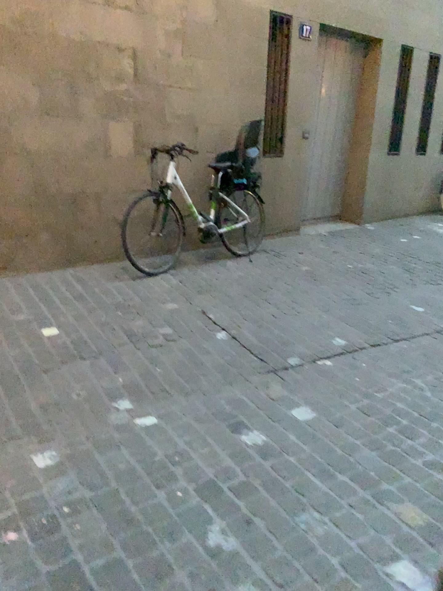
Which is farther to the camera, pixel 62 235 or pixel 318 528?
pixel 62 235

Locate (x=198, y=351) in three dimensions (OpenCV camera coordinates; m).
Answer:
(-0.14, 0.39, 3.06)

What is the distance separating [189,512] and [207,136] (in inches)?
151

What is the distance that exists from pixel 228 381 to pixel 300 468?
804mm

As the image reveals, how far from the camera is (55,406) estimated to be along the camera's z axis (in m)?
2.39

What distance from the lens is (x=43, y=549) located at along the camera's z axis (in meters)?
1.59

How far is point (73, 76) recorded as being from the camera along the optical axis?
3.79m

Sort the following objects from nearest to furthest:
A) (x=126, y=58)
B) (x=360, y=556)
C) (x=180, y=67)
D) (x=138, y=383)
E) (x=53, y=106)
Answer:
(x=360, y=556), (x=138, y=383), (x=53, y=106), (x=126, y=58), (x=180, y=67)

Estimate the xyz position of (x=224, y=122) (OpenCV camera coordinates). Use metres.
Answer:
(0.03, -1.67, 4.94)

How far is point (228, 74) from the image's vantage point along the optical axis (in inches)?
191

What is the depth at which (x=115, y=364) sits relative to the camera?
9.22 ft

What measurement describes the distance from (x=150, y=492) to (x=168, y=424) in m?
0.46

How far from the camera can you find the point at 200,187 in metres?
4.86

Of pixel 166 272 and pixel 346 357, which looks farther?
pixel 166 272

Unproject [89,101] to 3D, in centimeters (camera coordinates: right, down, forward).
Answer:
(-104, -149, 392)

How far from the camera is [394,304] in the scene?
13.6ft

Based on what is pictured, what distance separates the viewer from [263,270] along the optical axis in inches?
186

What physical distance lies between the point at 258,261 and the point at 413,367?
224 cm

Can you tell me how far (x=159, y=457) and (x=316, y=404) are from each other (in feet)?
2.98

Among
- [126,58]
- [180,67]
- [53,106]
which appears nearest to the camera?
[53,106]

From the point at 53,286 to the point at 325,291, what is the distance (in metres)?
2.29

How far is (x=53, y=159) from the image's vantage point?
12.6 ft
